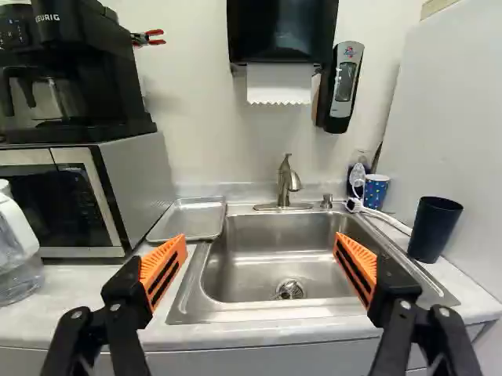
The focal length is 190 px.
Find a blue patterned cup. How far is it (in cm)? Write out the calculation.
Position in the image: (377, 191)
Endpoints: (364, 189), (386, 193)
Span in pixels = √((386 − 364)² + (193 − 189)²) = 22 px
Real span ≈ 8.5 cm
Distance from the camera = focal length × real span ÷ span in pixels = 190 × 8.5 ÷ 22 = 73.4 cm
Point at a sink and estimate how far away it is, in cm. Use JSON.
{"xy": [267, 254], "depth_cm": 81.4}
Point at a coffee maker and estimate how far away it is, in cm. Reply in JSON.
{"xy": [74, 70], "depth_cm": 45.8}
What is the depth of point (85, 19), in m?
0.387
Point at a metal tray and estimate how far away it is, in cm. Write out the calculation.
Position in the image: (190, 219)
Endpoints: (157, 221), (225, 217)
Span in pixels = √((225 − 157)² + (221 − 217)²) = 68 px
Real span ≈ 24.7 cm
Distance from the camera = focal length × real span ÷ span in pixels = 190 × 24.7 ÷ 68 = 69.0 cm
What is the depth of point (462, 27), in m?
0.448
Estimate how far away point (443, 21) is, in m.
0.496
